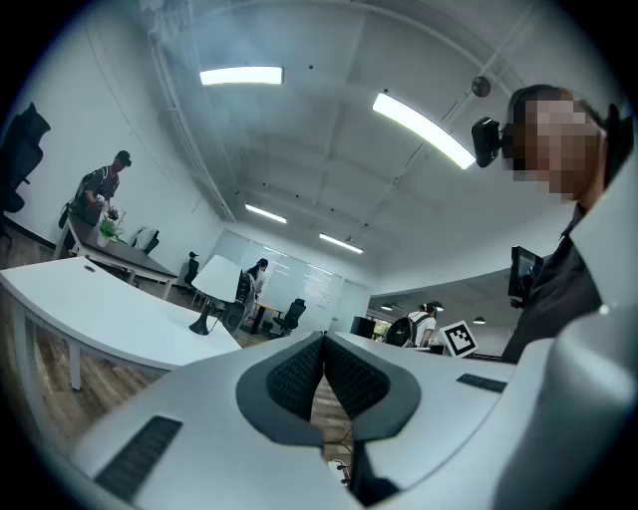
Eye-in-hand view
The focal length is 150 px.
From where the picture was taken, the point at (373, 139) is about 214.0 centimetres away.
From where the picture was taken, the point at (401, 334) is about 146.6 centimetres away.
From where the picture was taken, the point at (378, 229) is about 437.1 centimetres away.
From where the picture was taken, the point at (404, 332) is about 145.6 centimetres away.
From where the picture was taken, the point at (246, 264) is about 452.0 centimetres away.
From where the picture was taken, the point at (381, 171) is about 267.9 centimetres away.
